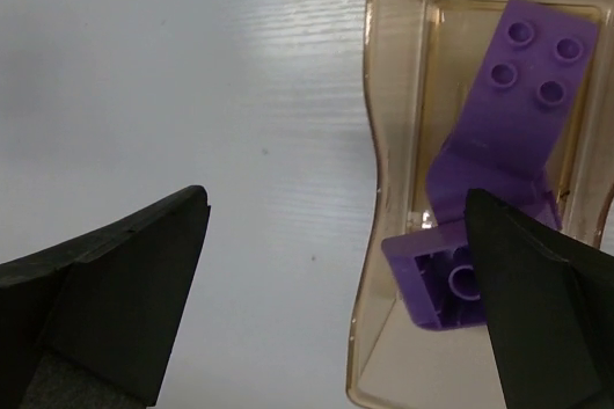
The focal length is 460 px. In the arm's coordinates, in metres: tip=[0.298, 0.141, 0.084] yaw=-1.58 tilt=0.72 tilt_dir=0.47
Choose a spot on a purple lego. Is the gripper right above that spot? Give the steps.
Purple lego: pixel (430, 258)
Where the gripper would land: (383, 156)
Error right in the image ≈ 0.030 m
Error up in the image ≈ -0.025 m
Image right, in the arm's axes = (cos(yaw), sin(yaw)) = (cos(-1.58), sin(-1.58)) = (-0.009, -1.000)
Image up, in the arm's axes = (-sin(yaw), cos(yaw)) = (1.000, -0.009)
Move = error right × image right + error up × image up = 0.030 × (-0.009, -1.000) + (-0.025) × (1.000, -0.009) = (-0.025, -0.030) m
Goal = tip + move = (0.298, 0.141) + (-0.025, -0.030) = (0.273, 0.111) m
Distance to move = √((-0.025)² + (-0.030)²) = 0.039 m
Lined up (within 0.02 m)? 0.039 ≥ 0.02, so no
